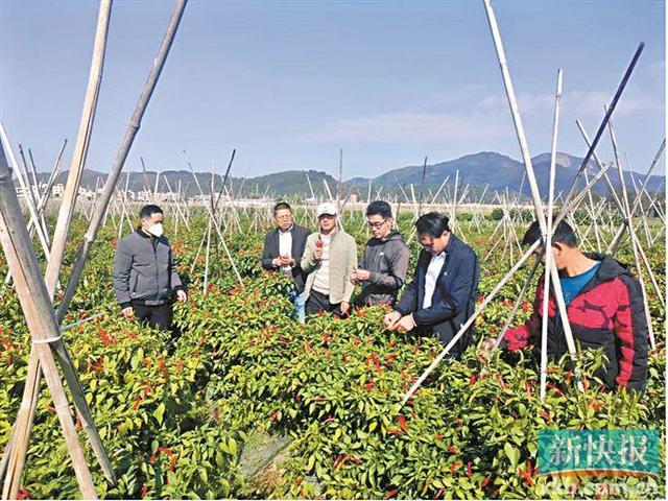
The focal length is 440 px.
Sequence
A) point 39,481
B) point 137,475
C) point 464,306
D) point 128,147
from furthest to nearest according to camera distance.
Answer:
point 464,306 > point 137,475 > point 39,481 > point 128,147

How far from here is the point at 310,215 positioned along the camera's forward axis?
28.8m

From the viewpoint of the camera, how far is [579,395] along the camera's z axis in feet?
6.55

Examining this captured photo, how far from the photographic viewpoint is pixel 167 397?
8.22ft

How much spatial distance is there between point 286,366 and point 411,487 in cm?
128

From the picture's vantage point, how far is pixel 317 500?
9.37ft

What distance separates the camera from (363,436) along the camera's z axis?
8.63 ft

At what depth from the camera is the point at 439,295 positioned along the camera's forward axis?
10.9 ft

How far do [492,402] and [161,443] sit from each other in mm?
1691

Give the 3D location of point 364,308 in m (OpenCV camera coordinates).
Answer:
(0.27, 0.52, 3.95)

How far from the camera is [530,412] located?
202cm

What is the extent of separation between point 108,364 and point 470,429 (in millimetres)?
2120

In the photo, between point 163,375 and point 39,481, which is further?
point 163,375

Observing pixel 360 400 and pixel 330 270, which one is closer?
pixel 360 400

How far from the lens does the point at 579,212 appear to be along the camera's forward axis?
1026 inches

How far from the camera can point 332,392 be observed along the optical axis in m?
2.77

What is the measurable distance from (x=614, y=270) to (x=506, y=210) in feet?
31.5

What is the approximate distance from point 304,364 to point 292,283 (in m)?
2.31

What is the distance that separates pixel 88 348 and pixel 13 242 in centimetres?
179

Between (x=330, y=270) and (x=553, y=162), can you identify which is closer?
(x=553, y=162)

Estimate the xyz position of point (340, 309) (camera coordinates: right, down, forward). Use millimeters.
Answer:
(75, 650, 4898)

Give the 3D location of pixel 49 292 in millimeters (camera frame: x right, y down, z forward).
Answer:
(-929, 138, 1452)

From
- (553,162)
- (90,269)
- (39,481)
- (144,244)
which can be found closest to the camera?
(39,481)
